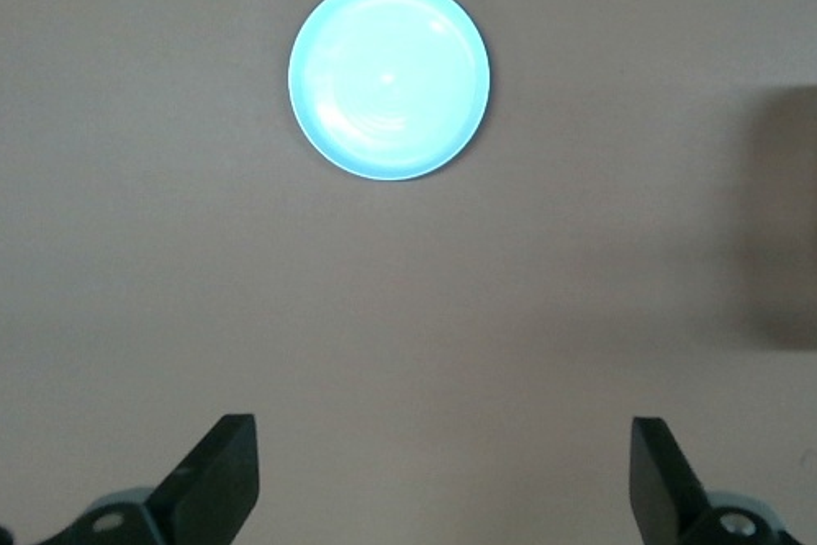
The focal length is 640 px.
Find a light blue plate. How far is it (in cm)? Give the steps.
Location: (388, 63)
Opposite edges: (288, 78), (488, 78)
Apparent size = 488 - 288 = 200 px
Physical size ≈ 18.5 cm
Distance from the camera = focal length × physical size / apparent size = 640 × 18.5 / 200 = 59.2 cm
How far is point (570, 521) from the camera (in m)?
0.629
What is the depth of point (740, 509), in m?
0.110
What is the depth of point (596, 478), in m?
0.627
